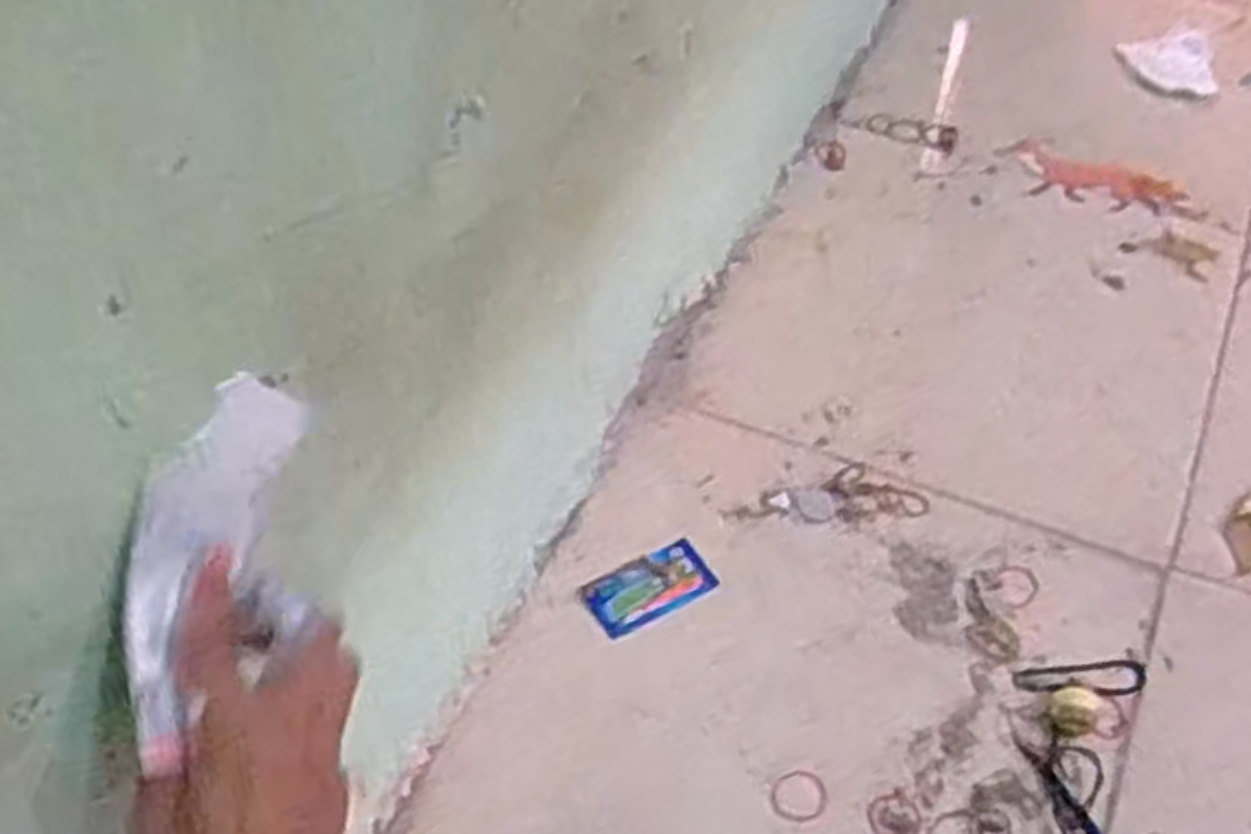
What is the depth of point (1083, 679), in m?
0.780
